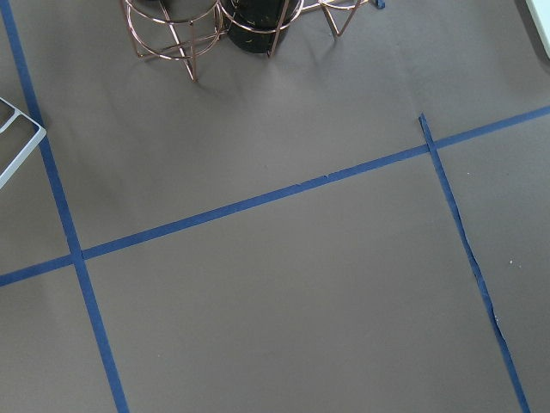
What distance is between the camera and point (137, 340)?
1.285ft

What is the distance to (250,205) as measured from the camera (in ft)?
1.399

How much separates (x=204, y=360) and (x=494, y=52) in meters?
0.502

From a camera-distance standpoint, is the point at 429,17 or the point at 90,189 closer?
the point at 90,189

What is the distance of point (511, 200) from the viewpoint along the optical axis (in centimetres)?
48.1

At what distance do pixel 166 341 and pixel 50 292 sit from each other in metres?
0.120

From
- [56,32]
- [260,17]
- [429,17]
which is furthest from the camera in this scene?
[429,17]

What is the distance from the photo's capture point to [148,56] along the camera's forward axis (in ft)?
1.396

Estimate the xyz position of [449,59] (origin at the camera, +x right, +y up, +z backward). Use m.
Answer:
(0.215, 0.182, -0.489)

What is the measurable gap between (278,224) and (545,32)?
1.405ft

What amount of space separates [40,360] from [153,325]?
106 millimetres

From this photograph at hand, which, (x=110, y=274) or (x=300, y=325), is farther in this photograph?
(x=300, y=325)

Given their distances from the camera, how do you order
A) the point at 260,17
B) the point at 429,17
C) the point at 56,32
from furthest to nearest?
the point at 429,17
the point at 56,32
the point at 260,17

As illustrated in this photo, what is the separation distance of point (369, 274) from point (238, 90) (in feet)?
0.817

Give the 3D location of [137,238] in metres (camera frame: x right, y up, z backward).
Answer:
(-0.138, -0.031, -0.403)

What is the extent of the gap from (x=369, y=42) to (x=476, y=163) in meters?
0.193

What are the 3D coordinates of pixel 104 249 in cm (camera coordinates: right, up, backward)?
(-16.9, -4.1, -39.6)

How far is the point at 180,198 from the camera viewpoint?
0.415 metres

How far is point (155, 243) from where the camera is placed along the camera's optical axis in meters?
0.405

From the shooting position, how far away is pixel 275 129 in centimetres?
44.1

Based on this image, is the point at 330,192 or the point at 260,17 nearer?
the point at 260,17

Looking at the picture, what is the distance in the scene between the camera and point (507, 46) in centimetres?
50.6

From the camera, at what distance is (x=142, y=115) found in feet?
1.371
